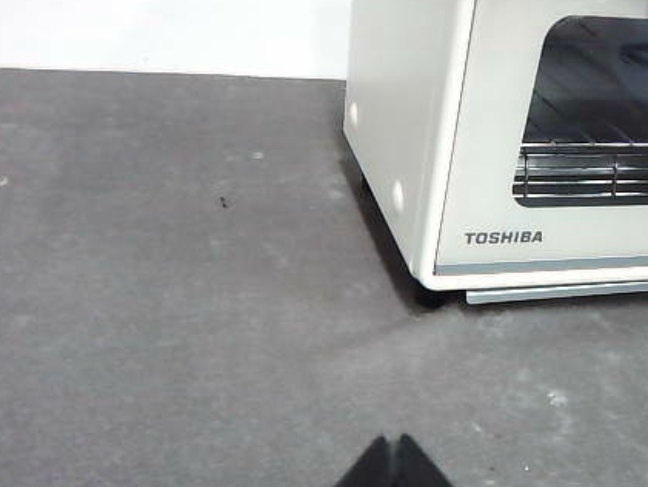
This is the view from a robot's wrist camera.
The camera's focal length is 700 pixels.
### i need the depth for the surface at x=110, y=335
About 13.8 in from the camera.

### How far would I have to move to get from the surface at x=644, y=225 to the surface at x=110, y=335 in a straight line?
They're about 10.9 in apart.

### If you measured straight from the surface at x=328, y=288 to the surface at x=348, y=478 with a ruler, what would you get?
Looks like 11.6 in.

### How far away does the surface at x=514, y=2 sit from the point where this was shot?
11.1 in, roughly.

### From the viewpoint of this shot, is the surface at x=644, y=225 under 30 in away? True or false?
True.

